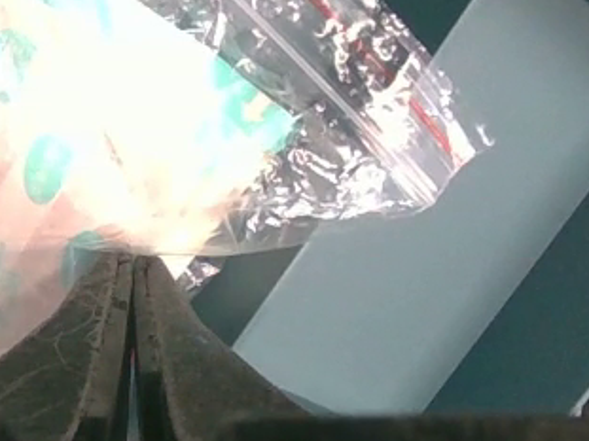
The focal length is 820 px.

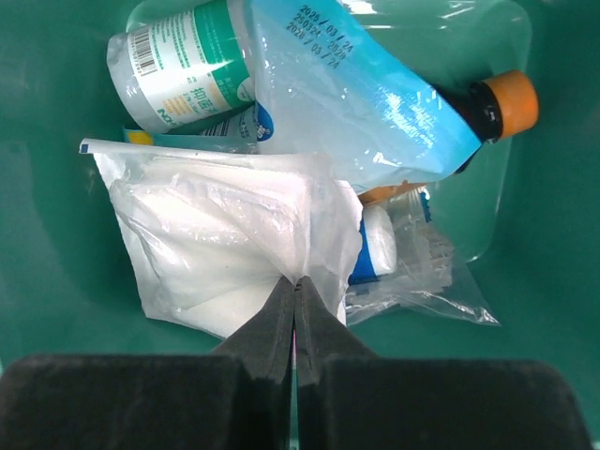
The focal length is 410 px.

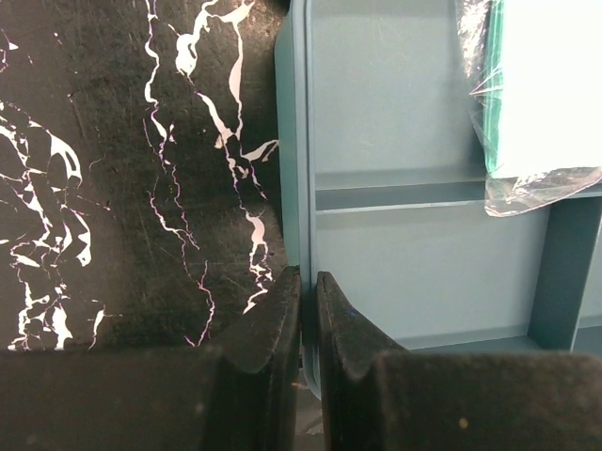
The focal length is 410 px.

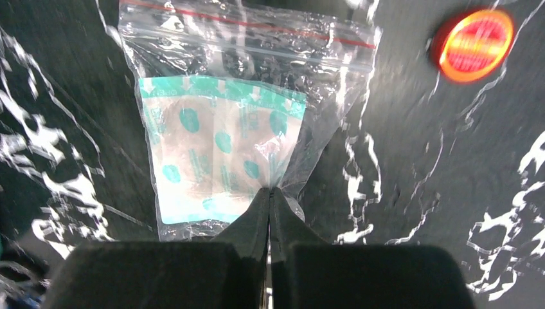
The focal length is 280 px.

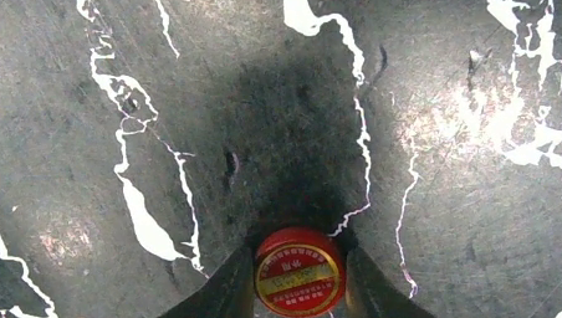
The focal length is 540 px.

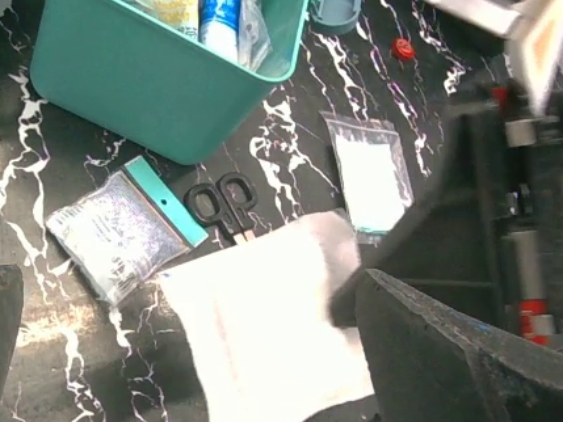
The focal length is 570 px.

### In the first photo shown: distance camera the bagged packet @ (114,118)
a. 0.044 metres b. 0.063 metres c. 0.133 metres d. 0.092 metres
c

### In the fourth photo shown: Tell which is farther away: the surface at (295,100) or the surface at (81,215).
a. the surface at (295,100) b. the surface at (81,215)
b

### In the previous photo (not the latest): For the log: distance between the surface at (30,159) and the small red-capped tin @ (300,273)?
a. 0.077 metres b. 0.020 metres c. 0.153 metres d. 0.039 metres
a

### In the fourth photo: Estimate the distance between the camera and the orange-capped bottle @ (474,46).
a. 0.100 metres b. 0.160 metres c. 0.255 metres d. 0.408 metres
a

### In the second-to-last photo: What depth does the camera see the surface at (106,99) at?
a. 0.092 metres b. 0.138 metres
b

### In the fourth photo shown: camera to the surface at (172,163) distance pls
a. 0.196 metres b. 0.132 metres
b

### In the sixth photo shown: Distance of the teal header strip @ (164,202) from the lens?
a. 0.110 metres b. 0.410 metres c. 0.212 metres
b

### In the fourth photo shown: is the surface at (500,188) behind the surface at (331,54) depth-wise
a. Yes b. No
a

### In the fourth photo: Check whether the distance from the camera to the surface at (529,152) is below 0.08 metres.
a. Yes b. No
b

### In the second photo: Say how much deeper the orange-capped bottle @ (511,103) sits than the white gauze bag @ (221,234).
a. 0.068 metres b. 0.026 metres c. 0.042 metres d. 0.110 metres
b

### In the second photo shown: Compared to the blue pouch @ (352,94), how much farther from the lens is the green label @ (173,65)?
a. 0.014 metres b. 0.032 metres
b

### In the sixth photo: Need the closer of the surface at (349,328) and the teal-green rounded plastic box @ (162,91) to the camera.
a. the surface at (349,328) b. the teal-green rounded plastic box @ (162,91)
a

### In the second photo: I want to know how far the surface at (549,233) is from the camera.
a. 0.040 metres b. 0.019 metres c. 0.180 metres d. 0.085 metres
c

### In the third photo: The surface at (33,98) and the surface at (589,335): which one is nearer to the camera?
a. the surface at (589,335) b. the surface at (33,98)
a

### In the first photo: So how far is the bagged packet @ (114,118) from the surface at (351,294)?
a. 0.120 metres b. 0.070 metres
b

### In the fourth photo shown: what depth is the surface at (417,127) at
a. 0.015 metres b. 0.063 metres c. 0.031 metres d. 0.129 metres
d

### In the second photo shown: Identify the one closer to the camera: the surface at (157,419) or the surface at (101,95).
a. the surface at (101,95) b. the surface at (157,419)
b

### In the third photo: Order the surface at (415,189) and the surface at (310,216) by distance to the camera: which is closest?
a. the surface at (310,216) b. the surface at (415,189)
a

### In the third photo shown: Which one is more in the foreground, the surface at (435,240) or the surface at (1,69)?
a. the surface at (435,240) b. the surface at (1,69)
a

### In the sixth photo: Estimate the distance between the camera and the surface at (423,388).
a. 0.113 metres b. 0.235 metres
a

